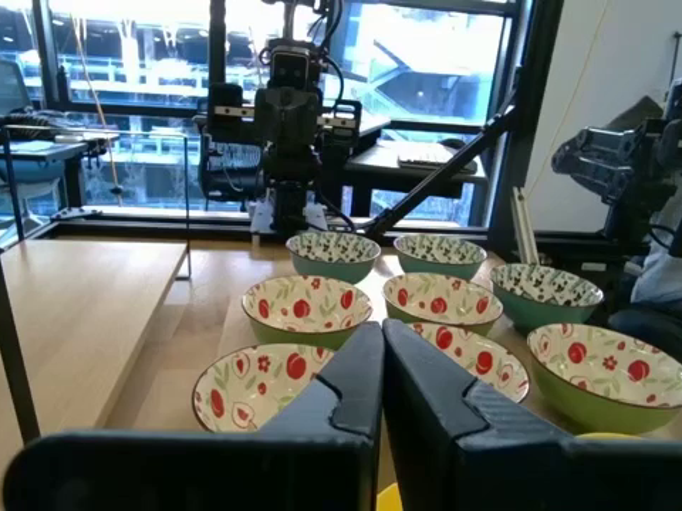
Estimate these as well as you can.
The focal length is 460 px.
Q1. Estimate how far from the lens the spot at column 364, row 190 is. Tell me briefly.
A1. 118.5 centimeters or so.

Q2. The spot at column 50, row 80 is less than 400 centimeters from camera, true? Yes or no?
A2. yes

Q3. For this image, is the spot at column 223, row 399 less than 77 centimeters away from the camera? Yes or no?
A3. yes

